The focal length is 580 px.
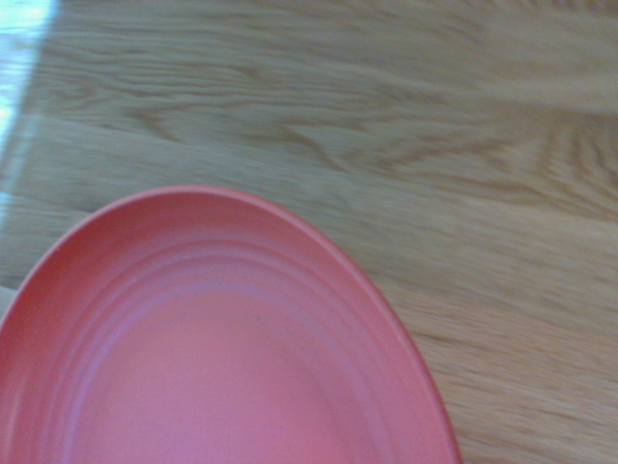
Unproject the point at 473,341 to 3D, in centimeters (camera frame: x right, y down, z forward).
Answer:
(7.4, 5.2, 26.7)

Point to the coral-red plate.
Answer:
[213, 349]

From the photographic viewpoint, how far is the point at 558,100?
0.28 meters

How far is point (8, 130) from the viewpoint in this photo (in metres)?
0.37

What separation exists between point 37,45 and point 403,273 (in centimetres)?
27.8

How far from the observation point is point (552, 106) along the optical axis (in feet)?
0.93

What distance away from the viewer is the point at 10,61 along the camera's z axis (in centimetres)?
38.2

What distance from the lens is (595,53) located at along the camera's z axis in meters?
0.29

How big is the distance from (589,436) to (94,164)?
0.951 ft

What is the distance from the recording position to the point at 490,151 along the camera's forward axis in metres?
0.29

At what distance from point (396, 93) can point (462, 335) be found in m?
0.13

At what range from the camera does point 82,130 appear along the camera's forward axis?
35.4 centimetres

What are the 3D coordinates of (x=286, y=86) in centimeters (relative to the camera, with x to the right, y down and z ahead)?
(-1.3, -7.8, 32.6)

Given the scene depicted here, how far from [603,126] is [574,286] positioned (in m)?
0.08

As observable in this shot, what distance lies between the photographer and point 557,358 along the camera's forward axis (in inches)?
10.13
